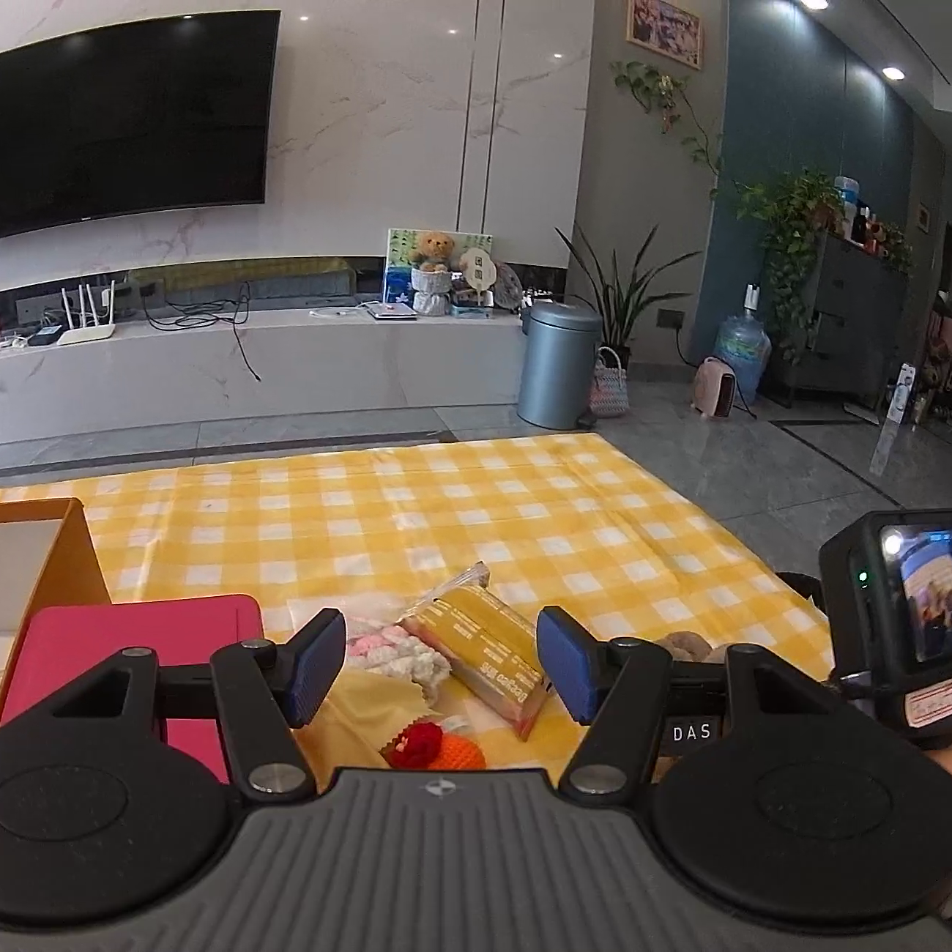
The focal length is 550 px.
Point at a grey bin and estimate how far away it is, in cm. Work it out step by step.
Position in the image: (561, 332)
Edge pixels: (524, 362), (593, 371)
Apparent size = sqrt((593 - 524)^2 + (371 - 362)^2) = 70 px
True size ≈ 22.0 cm
Depth = focal length * true size / apparent size = 550 * 22.0 / 70 = 172.9 cm
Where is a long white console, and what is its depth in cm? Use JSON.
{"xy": [317, 365], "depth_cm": 158.6}
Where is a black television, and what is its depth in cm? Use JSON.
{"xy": [150, 113], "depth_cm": 115.0}
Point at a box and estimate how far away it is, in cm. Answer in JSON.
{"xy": [28, 563], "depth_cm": 28.8}
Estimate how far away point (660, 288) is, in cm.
209.1
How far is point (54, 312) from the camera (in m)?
1.406
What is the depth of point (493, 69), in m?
1.460
